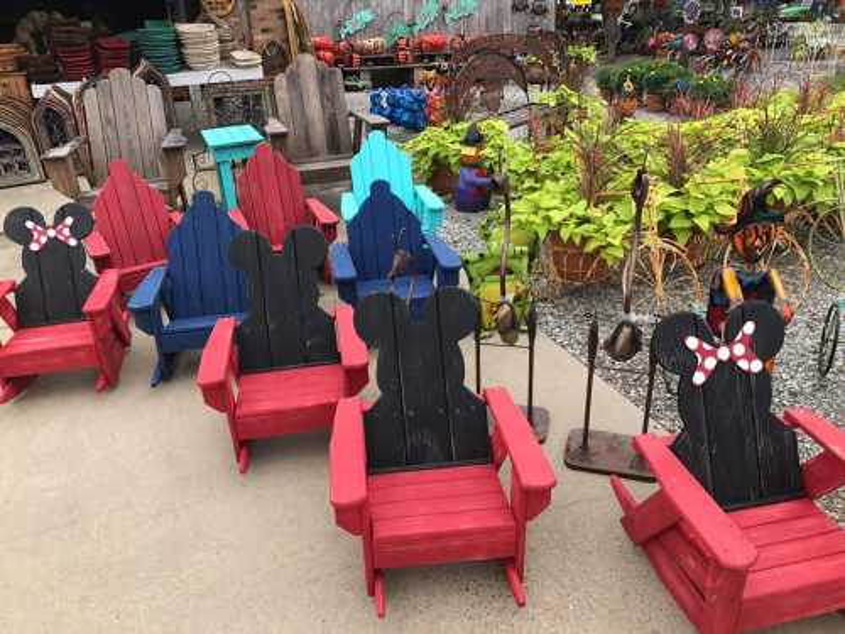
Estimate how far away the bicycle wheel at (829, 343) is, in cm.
324.0
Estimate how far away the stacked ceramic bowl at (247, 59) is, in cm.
832.8
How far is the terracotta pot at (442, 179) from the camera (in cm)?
616.8
